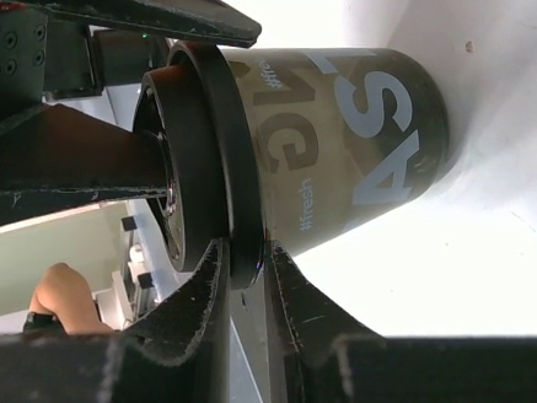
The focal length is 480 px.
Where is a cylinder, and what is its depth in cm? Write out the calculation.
Position in the image: (347, 122)
Endpoints: (326, 50), (368, 220)
Apparent size = √((368 - 326)² + (220 - 50)²) = 175 px
Physical size ≈ 6.2 cm
Depth = focal length × physical size / apparent size = 480 × 6.2 / 175 = 17.0 cm
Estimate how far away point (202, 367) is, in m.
0.06
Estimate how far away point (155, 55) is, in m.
0.53
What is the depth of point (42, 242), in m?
2.12
